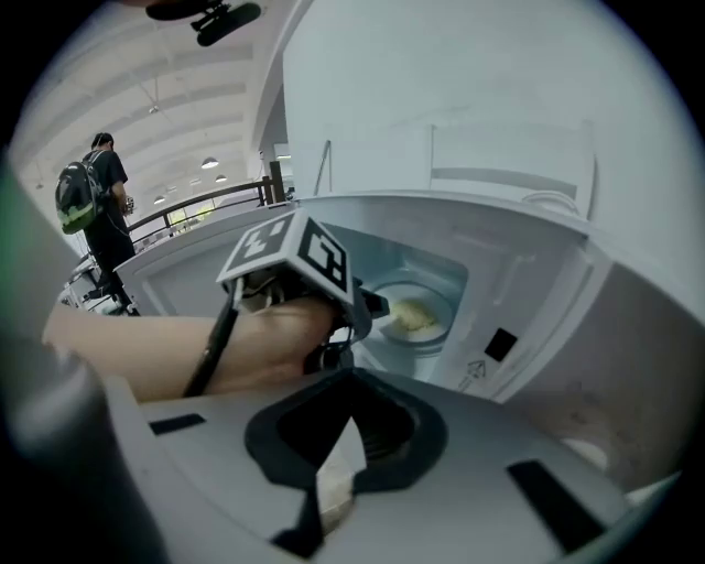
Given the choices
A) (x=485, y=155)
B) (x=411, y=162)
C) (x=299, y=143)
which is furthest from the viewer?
(x=299, y=143)

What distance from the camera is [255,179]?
12.164ft

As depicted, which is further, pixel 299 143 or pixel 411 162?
pixel 299 143

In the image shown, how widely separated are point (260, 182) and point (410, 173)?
7.706 feet

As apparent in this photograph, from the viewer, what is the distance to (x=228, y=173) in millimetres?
3931

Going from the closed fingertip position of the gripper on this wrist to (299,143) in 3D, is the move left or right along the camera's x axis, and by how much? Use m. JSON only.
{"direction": "left", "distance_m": 0.376}

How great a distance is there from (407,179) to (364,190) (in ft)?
0.72

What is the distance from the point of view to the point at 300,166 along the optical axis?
1.04 metres

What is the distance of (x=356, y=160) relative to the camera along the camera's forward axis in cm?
57.0

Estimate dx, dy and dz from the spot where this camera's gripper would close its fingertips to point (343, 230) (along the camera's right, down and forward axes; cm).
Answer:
(-1.7, -16.8, 24.3)

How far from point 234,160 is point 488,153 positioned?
6203 mm

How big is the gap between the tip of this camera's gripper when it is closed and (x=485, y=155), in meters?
0.42

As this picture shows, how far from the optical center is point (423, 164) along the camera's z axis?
1.182ft

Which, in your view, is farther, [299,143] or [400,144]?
[299,143]

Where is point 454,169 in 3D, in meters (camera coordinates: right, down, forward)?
(0.221, -0.255, 0.294)

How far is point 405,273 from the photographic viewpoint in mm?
431

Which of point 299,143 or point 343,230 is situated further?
point 299,143

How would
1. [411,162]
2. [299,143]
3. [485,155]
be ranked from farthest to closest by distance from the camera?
[299,143] > [411,162] > [485,155]

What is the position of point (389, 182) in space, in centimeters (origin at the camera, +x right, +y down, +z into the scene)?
(11.5, -33.3, 49.0)

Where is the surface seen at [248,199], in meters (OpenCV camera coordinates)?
(-1.523, -1.213, 2.019)

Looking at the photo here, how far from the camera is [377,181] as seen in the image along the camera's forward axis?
1.741 feet

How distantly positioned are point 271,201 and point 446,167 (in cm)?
259.1

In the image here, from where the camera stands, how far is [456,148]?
26.7 cm

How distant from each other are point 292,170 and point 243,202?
4.474ft

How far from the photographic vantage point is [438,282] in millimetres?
377

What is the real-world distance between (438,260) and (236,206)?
2.74 m
